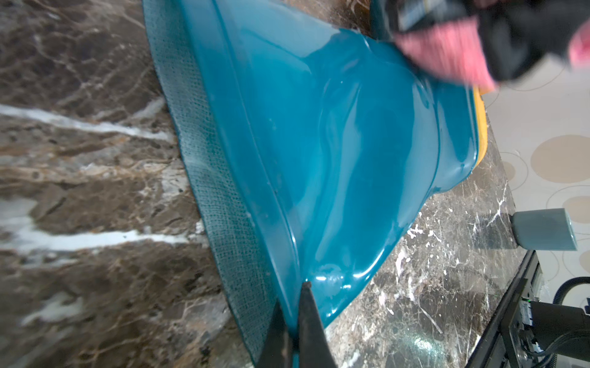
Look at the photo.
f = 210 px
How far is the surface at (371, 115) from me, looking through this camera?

16.0 cm

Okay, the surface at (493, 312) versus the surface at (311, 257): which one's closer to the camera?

the surface at (311, 257)

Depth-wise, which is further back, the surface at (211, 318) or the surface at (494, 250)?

the surface at (494, 250)

